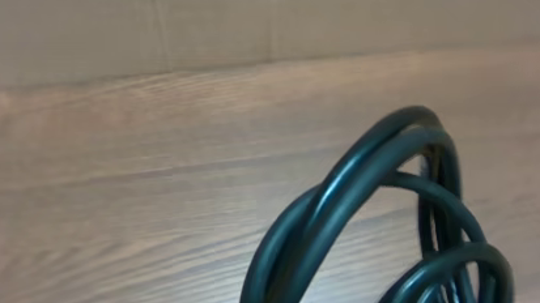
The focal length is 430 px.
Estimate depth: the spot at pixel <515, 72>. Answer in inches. 25.5 inches
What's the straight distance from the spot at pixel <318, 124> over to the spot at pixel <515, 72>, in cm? 31.7 centimeters
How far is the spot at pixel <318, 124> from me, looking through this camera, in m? 0.583 meters
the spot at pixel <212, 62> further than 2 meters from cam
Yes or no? no
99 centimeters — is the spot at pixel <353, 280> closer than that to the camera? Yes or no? yes
